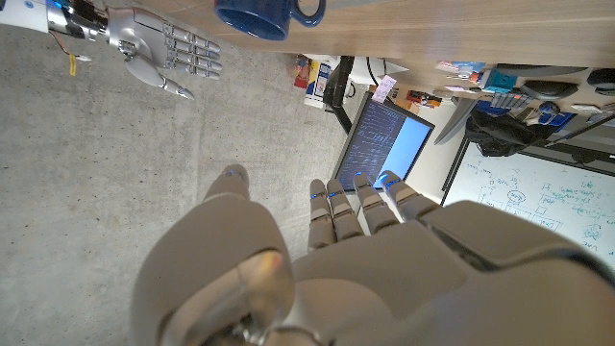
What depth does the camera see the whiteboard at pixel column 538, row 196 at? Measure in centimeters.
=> about 142.0 centimeters
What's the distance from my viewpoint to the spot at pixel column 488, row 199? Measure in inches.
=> about 63.1 inches
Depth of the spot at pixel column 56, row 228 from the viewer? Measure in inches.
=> about 29.0 inches
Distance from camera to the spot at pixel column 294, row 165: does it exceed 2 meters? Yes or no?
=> no
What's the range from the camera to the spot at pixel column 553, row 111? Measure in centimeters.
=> about 77.5 centimeters
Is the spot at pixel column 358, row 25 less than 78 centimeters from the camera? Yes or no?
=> yes
